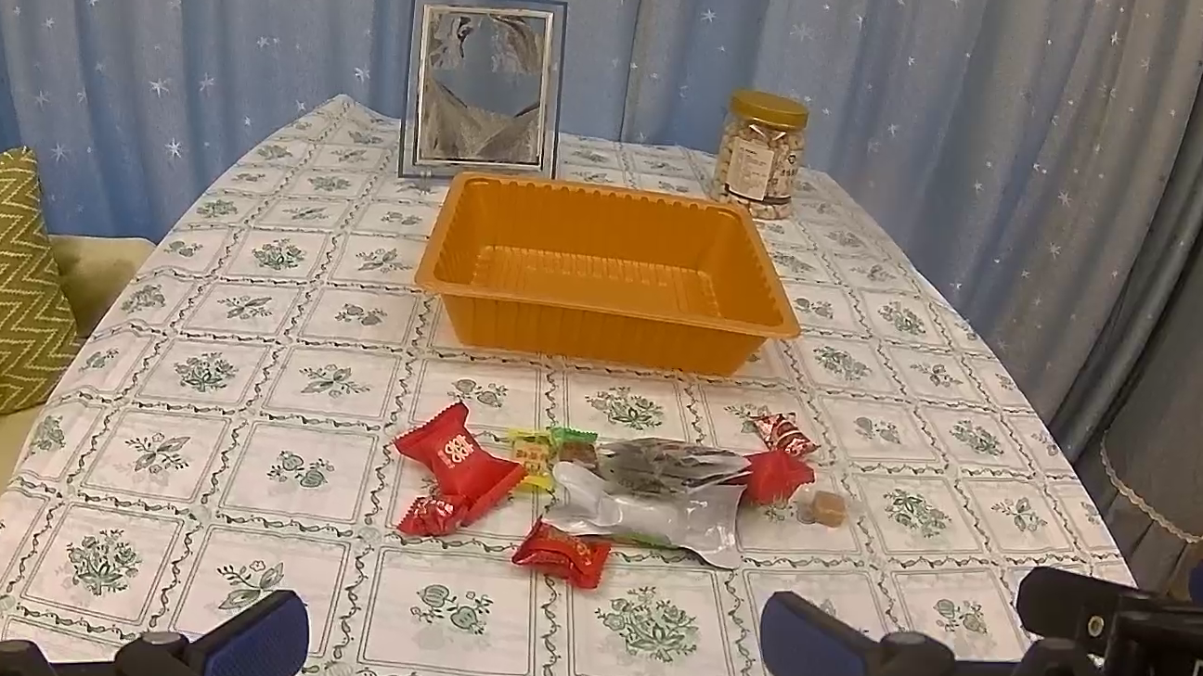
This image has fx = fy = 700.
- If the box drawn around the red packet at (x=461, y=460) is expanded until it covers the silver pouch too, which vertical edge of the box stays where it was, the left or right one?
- left
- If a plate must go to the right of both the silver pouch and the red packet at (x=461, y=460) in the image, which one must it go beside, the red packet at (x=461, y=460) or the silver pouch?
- the silver pouch
